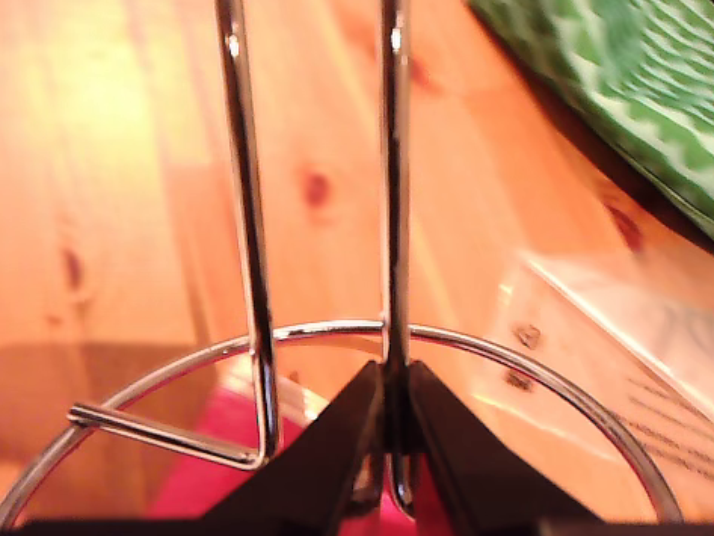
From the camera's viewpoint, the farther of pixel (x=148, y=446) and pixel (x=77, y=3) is pixel (x=77, y=3).
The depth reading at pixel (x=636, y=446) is 25.8 centimeters.
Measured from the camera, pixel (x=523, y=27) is 31.8 centimeters away.
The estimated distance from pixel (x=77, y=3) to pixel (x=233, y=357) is 17.3 centimeters.
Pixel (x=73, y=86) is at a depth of 28.2 centimeters.
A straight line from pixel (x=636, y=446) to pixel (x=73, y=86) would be 26.3 centimeters long.
